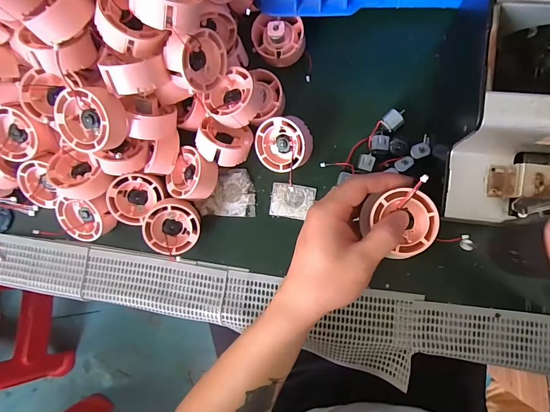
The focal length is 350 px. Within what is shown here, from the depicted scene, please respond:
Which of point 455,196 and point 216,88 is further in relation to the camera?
point 216,88

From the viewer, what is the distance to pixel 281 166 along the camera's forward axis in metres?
0.36

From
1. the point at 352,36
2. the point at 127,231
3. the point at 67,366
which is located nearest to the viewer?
the point at 352,36

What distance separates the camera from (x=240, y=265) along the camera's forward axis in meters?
0.39

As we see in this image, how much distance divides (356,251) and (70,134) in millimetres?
275

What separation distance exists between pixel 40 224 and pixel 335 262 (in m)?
0.38

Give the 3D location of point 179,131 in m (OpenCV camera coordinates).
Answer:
(-0.099, -0.079, 0.379)

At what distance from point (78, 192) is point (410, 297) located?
1.165ft

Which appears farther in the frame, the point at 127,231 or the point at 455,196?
the point at 127,231

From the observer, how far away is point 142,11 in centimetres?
28.3

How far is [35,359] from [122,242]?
0.93m

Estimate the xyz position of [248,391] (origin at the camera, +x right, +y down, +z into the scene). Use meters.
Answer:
(-0.021, 0.155, 0.295)

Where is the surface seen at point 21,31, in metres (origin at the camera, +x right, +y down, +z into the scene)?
(-0.221, -0.153, 0.328)

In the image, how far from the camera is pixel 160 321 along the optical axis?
1195mm

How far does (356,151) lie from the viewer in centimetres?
36.9

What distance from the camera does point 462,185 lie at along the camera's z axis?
0.27 metres

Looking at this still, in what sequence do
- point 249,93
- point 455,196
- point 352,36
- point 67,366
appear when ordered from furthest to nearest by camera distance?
point 67,366 → point 352,36 → point 249,93 → point 455,196

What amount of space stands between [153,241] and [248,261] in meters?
0.10

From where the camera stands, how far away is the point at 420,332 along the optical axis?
13.60 inches

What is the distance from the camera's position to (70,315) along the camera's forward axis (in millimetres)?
1185

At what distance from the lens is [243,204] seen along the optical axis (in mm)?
388

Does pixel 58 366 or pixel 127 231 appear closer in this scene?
pixel 127 231
